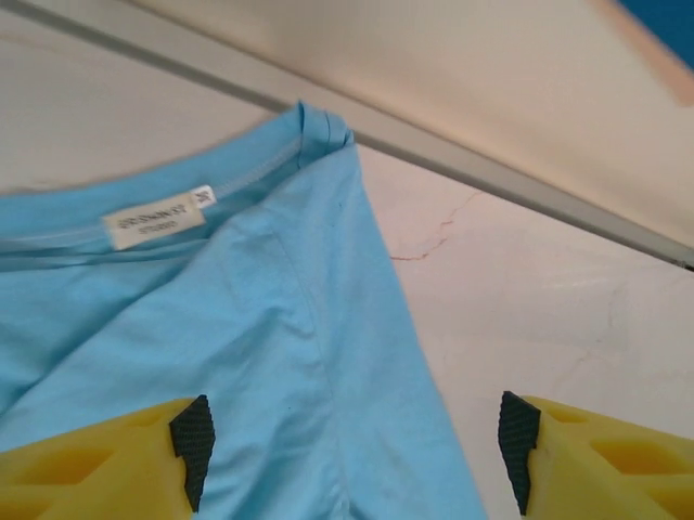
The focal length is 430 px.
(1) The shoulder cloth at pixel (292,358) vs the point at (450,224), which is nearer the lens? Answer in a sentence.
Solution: That would be the shoulder cloth at pixel (292,358).
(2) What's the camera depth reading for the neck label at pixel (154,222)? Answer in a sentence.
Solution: I'd estimate 19.9 cm.
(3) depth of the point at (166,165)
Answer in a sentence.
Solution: Its depth is about 20.4 cm.
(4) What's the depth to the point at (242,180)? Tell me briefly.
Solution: 22.4 cm.
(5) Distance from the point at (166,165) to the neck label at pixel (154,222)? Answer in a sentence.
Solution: I get 2.9 cm.
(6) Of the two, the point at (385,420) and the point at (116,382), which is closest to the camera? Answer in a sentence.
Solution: The closer one is the point at (116,382).
